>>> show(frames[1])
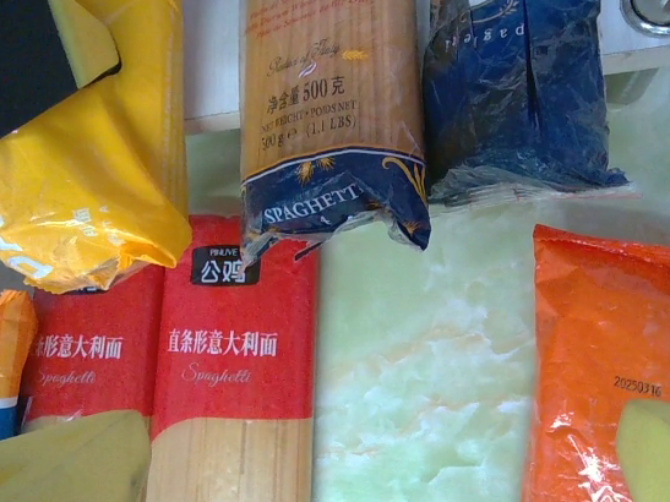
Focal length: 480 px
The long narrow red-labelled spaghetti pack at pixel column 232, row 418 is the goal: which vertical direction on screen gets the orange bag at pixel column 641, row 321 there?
Down.
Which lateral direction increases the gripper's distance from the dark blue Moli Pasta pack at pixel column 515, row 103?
Left.
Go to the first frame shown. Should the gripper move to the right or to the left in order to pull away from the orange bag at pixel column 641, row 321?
Left.
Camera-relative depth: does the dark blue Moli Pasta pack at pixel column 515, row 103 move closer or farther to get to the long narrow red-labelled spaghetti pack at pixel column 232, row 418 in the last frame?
Farther.
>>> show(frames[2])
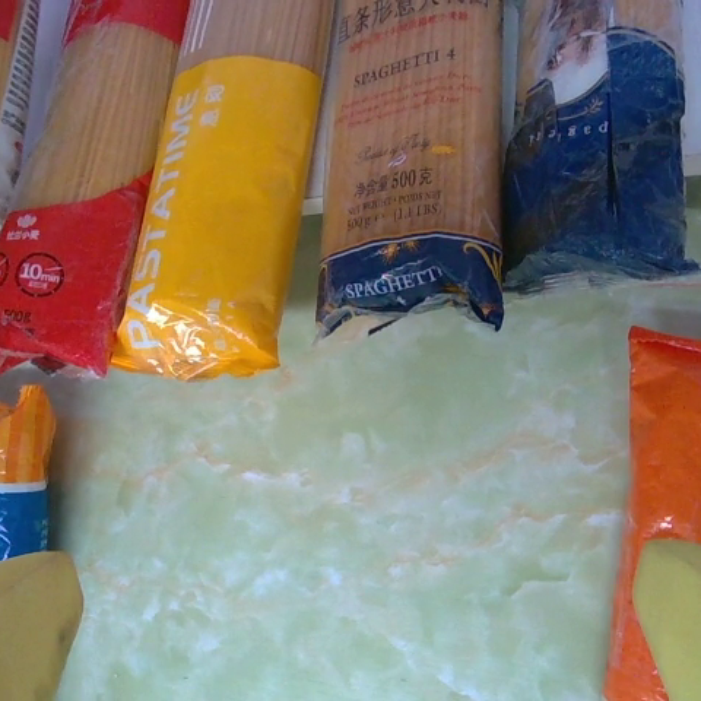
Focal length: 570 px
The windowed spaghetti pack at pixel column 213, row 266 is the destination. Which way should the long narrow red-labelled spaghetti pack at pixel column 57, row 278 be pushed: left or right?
Right.
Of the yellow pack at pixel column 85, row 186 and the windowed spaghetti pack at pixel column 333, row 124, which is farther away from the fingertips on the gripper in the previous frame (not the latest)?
The yellow pack.
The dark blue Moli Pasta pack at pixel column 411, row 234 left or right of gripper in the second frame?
Right.
